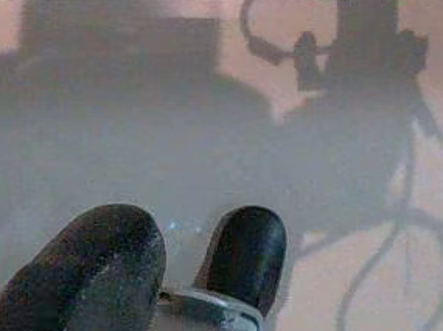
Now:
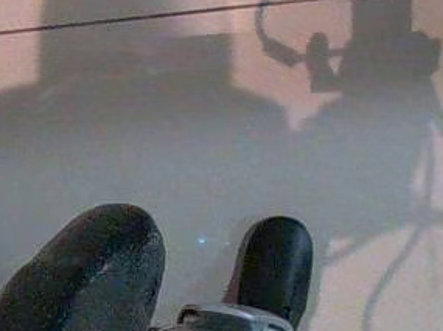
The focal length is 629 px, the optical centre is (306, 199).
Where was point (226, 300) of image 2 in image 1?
[196, 285]
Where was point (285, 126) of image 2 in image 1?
[267, 117]
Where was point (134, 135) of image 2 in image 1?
[114, 113]
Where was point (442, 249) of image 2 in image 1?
[414, 250]
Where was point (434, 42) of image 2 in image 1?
[422, 44]
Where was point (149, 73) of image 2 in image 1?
[135, 51]
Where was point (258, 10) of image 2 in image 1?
out of view
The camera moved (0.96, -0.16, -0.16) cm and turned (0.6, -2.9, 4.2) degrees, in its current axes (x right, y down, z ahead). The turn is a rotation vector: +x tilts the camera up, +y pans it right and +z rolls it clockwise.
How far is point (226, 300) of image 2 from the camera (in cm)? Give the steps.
Match in image 1: (196, 285)
Lens distortion: small
With the camera's turn undone = (196, 285) rotated by (-0.6, 2.9, -4.2) degrees = (235, 298)
Shift in x = 235 - 226 = 9 px, too small to triangulate
Estimated depth ≈ 64.8 cm
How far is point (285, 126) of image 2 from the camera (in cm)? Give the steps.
Match in image 1: (267, 117)
Lens distortion: small
With the camera's turn undone = (267, 117) rotated by (-0.6, 2.9, -4.2) degrees = (293, 126)
Shift in x = 293 - 285 = 8 px, too small to triangulate
Estimated depth ≈ 63.4 cm
